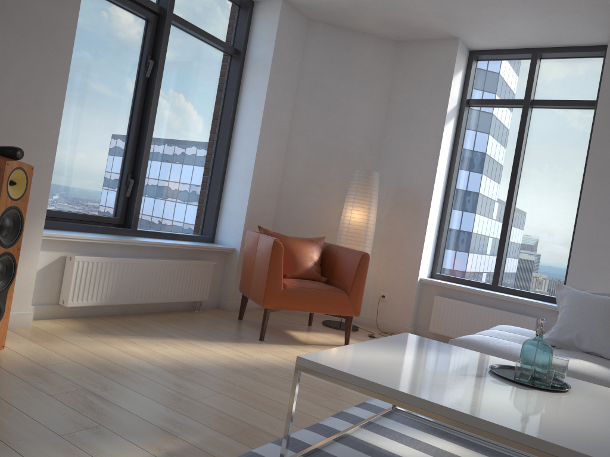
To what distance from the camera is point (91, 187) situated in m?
4.13

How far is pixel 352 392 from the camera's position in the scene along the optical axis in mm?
3151

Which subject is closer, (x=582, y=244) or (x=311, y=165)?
(x=582, y=244)

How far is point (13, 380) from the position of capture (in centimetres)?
246

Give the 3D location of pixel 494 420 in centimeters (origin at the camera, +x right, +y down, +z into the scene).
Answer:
(59, 60, 164)

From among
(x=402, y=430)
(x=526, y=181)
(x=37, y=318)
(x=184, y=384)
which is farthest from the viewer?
(x=526, y=181)

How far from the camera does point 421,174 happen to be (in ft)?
17.4

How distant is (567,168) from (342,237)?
2.22m

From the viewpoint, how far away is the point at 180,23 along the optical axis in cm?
453

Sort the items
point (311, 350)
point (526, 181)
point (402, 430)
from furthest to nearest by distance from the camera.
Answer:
point (526, 181) > point (311, 350) > point (402, 430)

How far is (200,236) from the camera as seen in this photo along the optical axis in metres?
5.02

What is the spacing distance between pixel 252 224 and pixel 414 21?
246 centimetres

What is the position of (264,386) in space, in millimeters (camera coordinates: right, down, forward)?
(-227, 894, 2986)

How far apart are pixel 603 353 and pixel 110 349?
3.00m

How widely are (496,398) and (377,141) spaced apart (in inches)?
156

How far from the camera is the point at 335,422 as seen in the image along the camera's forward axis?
2587 mm

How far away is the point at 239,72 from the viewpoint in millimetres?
5131

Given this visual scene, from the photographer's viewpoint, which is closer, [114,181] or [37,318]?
[37,318]

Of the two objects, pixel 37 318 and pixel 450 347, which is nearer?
pixel 450 347

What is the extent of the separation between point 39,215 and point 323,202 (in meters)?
2.85

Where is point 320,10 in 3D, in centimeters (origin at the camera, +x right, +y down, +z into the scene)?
(15, -211, 510)

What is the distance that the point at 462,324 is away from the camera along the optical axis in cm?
499

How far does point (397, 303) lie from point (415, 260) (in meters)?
0.47
